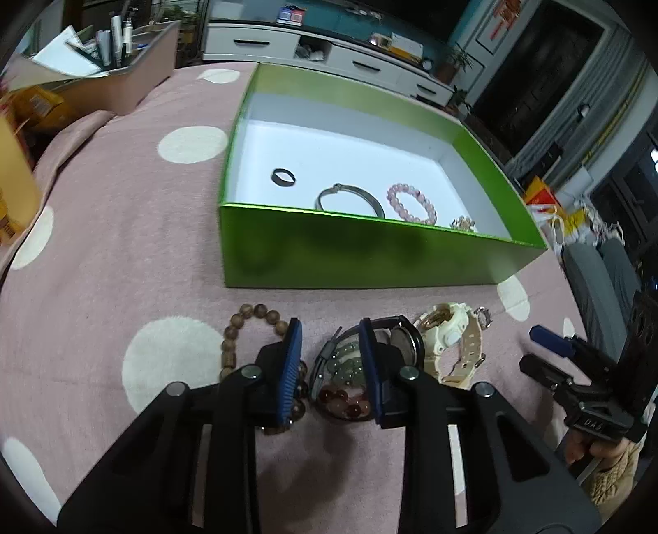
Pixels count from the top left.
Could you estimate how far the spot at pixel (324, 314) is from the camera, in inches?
6.2
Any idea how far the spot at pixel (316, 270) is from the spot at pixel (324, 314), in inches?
1.3
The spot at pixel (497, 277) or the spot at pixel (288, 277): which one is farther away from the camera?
spot at pixel (497, 277)
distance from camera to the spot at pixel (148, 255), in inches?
5.4
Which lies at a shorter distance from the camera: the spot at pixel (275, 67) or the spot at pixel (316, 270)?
spot at pixel (316, 270)
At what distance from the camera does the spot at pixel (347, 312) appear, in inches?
6.5
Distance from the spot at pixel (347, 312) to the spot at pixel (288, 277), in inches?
1.8
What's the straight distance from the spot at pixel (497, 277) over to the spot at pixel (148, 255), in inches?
11.8
